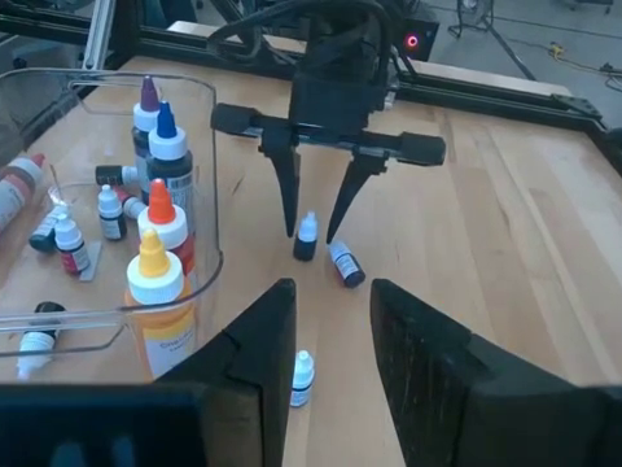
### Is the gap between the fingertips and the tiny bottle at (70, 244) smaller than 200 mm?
No

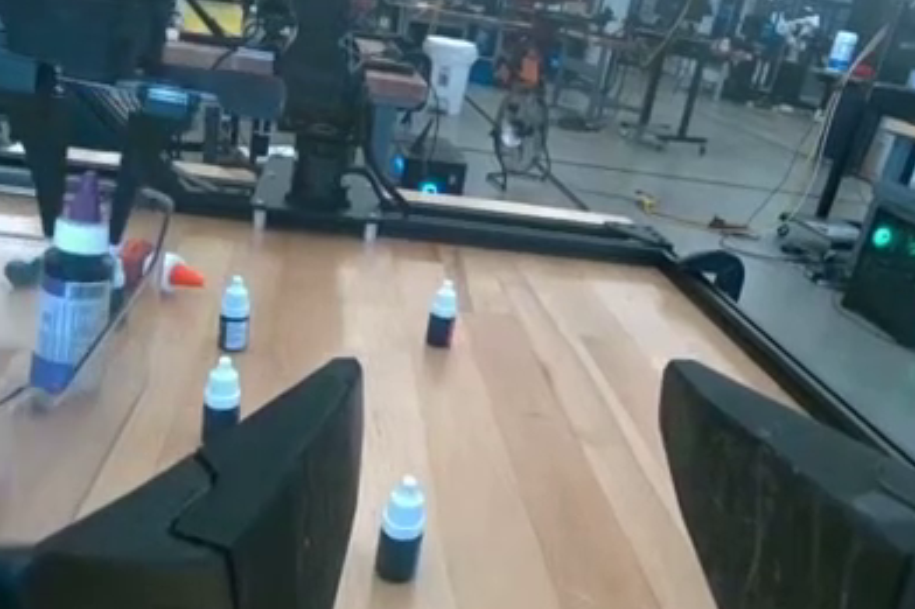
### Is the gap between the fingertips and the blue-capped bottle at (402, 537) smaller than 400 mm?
Yes

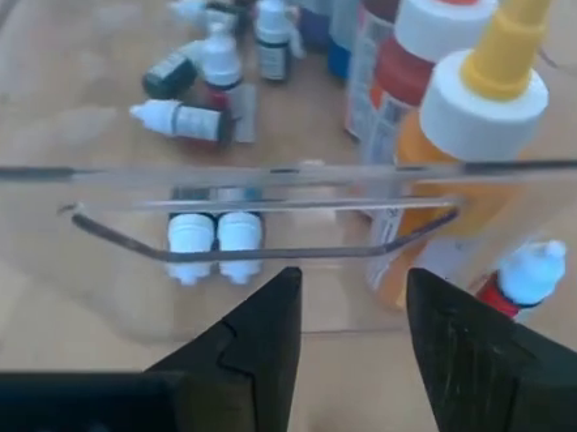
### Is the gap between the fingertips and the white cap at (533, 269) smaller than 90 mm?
Yes

